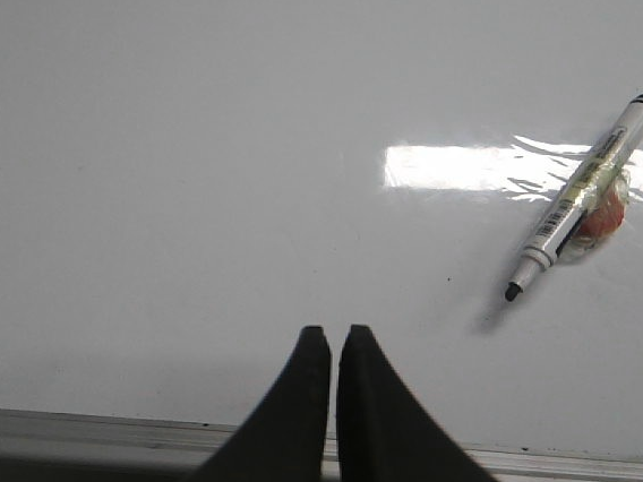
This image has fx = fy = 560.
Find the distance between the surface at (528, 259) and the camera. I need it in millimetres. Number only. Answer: 253
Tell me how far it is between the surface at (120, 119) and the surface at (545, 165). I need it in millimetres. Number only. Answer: 229
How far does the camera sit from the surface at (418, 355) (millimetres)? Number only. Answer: 260
